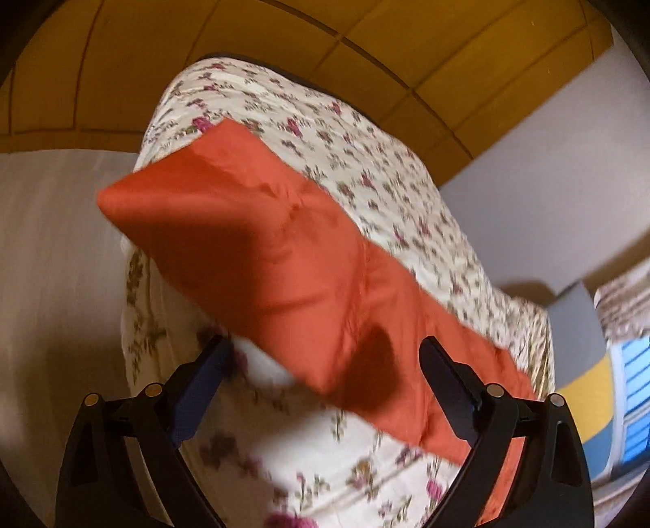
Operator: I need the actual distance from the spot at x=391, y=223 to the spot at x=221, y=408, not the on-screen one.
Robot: approx. 9.7 inches
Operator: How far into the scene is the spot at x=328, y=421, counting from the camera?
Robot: approx. 4.3 inches
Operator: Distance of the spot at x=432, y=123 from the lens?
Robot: approx. 37.3 inches
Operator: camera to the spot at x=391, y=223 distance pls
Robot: approx. 10.7 inches
